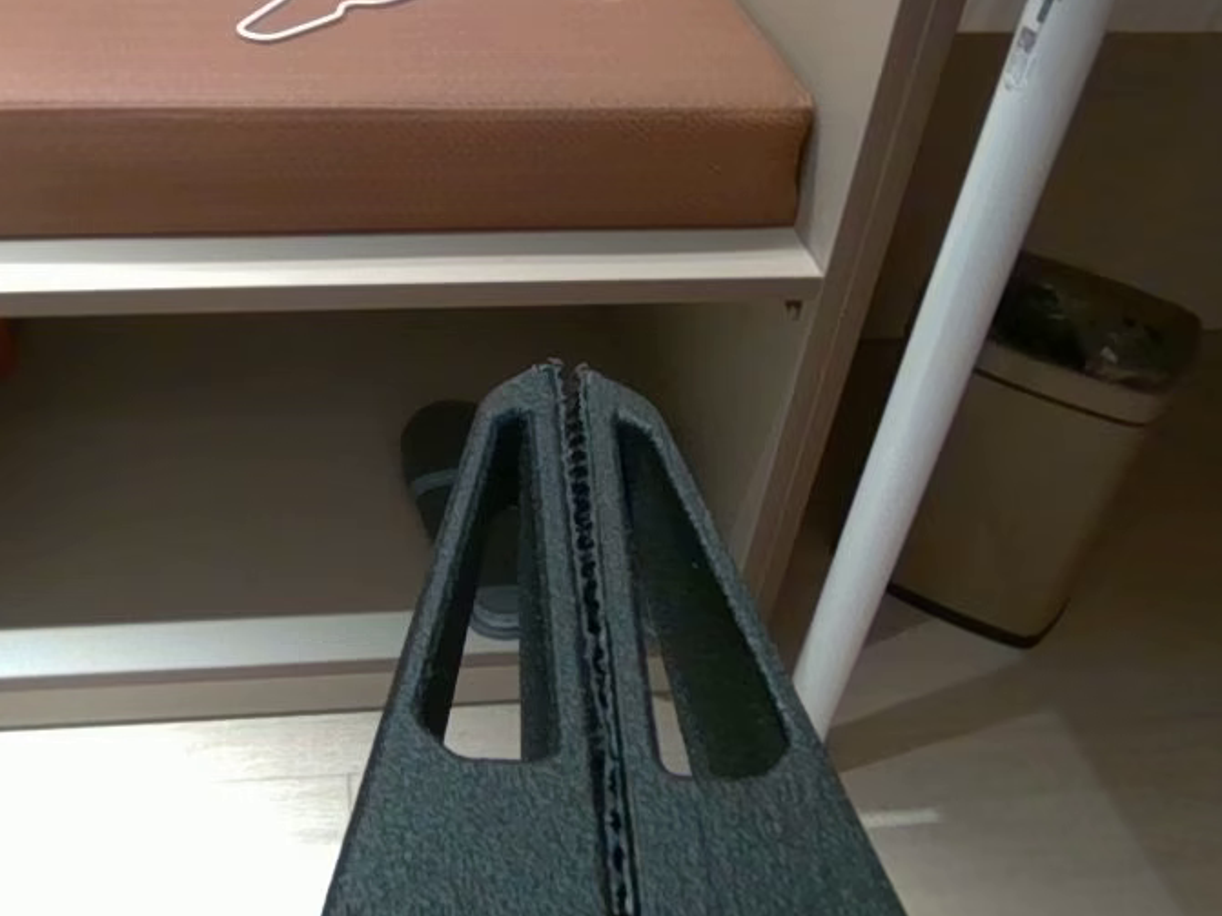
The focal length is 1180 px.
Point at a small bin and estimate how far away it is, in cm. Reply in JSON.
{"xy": [1088, 354], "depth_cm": 90.9}
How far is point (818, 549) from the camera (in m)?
1.120
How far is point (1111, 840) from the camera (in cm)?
92.5
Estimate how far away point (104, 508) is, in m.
1.061
